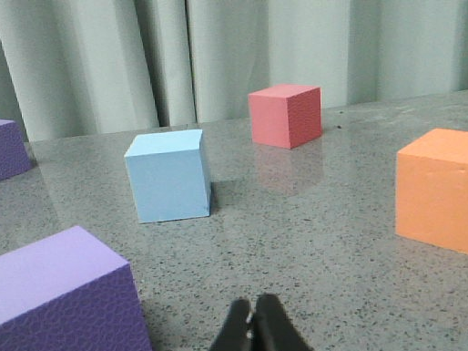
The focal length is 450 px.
**Question:** If this photo were rotated 180 degrees, would the purple cube at (58,321) end up left of centre?
**Answer:** No

**Question:** To make space for a caption beside the smooth blue block at (169,174), away from the purple cube at (58,321), should the image be padded on the right or left edge?
**Answer:** Right

**Question:** With +z pointing forward from the camera, does the purple cube at (58,321) have the lesser z coordinate compared with the smooth blue block at (169,174)?
**Answer:** Yes

**Question:** If the true camera distance of the purple cube at (58,321) were mistakenly recorded as the distance of the smooth blue block at (169,174), would the recorded value for the smooth blue block at (169,174) be too low or too high?
**Answer:** Too low

